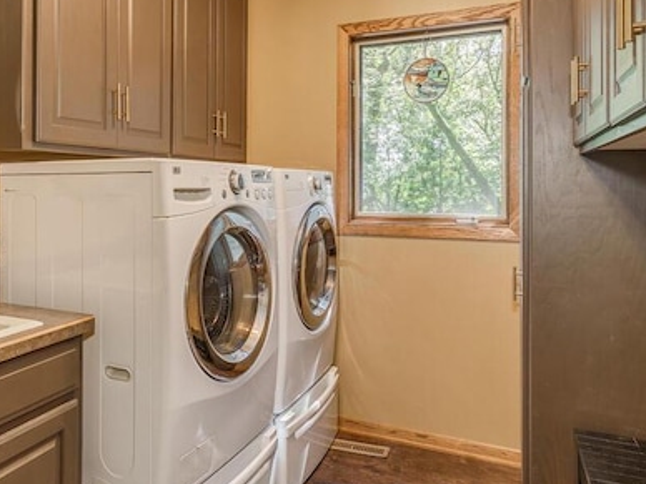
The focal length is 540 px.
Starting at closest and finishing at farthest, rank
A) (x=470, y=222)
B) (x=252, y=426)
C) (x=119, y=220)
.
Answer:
(x=119, y=220), (x=252, y=426), (x=470, y=222)

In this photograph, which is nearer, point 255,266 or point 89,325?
point 89,325

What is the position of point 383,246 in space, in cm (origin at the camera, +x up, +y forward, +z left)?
(-2, 273, -29)

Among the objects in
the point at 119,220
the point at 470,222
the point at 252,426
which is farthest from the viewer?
the point at 470,222

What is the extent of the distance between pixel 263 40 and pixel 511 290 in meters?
1.76

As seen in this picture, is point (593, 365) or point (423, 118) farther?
point (423, 118)

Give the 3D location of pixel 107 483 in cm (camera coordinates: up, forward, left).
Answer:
(-65, 150, 59)

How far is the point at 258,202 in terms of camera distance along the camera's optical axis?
1810mm

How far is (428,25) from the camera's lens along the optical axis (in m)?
2.55

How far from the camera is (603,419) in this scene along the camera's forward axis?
6.24 ft

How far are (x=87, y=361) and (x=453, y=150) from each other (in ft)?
6.22

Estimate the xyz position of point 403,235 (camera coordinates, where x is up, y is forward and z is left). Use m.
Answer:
(0.04, 2.68, -0.38)

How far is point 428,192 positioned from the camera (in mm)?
2706

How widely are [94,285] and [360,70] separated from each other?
182 cm

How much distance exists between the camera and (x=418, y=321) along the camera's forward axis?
2.71 meters

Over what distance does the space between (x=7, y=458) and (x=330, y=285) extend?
154 centimetres

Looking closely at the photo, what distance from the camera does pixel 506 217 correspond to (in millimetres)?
2571

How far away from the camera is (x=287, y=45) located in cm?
279

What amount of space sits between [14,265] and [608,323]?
189 cm

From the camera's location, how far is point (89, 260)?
148 centimetres

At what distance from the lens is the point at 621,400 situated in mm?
1880

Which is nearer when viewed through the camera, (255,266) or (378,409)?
(255,266)

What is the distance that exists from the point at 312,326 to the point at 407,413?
0.81 m
